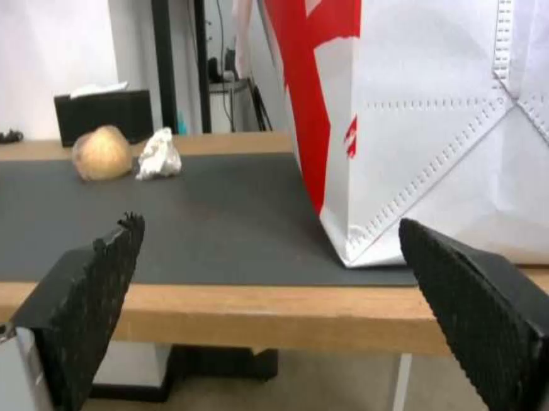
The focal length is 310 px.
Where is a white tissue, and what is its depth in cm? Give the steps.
Position in the image: (159, 159)
Opposite edges: (140, 155), (176, 150)
Size in the image = √((176 − 140)² + (155 − 150)²) = 36 px
Real size ≈ 5.7 cm
Depth = focal length × real size / size in the image = 310 × 5.7 / 36 = 49.1 cm
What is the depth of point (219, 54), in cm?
223.6
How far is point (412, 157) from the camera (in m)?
0.218
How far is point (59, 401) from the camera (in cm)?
7.4
